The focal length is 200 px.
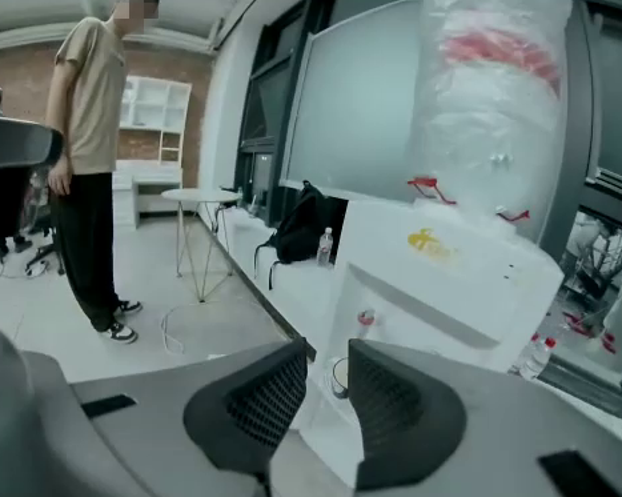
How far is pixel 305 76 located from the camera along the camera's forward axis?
140.6 centimetres

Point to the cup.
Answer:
[336, 377]

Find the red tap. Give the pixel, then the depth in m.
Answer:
[362, 321], 0.325 m

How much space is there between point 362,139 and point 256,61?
2249 mm

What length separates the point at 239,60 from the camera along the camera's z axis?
1919 millimetres

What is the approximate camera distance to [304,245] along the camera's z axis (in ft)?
4.03

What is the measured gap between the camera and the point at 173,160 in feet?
8.90

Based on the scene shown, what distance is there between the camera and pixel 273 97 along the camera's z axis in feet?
5.91

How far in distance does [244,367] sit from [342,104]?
5.012ft

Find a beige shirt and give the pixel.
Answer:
(97, 151)

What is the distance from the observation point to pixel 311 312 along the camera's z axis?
102.3 centimetres

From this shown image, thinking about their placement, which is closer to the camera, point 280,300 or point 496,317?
point 496,317

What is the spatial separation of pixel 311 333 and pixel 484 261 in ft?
3.24

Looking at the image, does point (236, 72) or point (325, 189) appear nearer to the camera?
point (325, 189)

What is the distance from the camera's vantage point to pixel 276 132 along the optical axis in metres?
1.60

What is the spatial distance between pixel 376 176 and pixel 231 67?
2.47 m

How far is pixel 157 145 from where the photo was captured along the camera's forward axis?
98.32 inches

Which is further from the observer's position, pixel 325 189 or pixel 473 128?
pixel 325 189

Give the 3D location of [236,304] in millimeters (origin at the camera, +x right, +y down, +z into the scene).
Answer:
(-551, 412, 1420)

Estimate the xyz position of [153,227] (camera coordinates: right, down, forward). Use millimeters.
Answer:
(-2224, -279, 2457)
